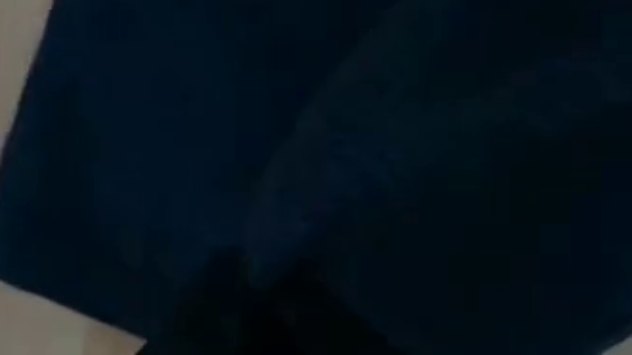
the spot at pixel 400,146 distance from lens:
161 millimeters
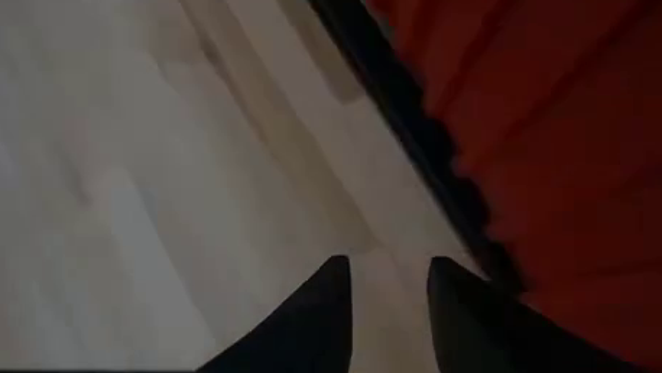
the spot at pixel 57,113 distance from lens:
244 millimeters
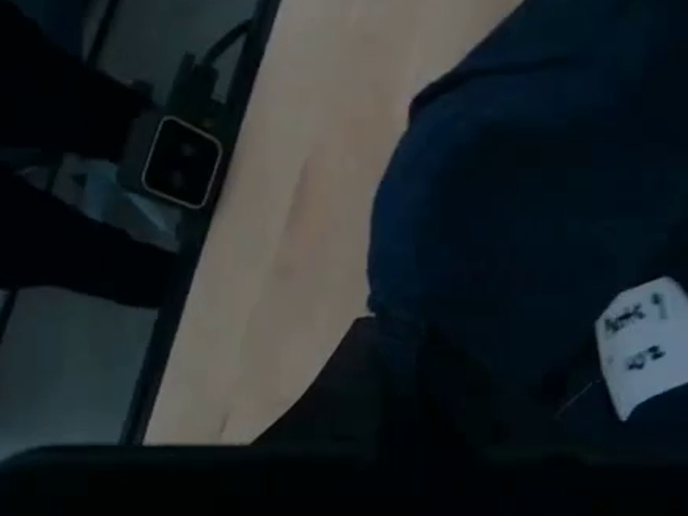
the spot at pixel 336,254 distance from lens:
254 millimeters
